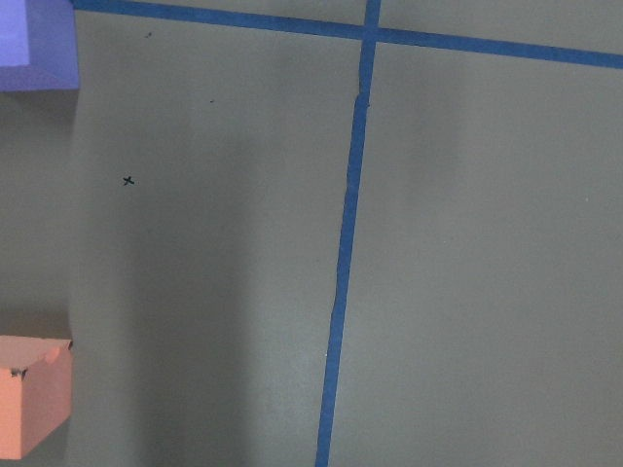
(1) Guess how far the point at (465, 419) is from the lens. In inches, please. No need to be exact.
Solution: 14
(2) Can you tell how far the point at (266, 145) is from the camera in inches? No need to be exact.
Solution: 13
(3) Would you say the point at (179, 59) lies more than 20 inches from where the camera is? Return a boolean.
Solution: false
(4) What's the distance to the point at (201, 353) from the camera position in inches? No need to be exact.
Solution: 14
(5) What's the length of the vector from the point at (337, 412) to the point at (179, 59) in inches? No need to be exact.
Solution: 11
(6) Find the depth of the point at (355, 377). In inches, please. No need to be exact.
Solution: 14
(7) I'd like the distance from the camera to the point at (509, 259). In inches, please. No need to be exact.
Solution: 14
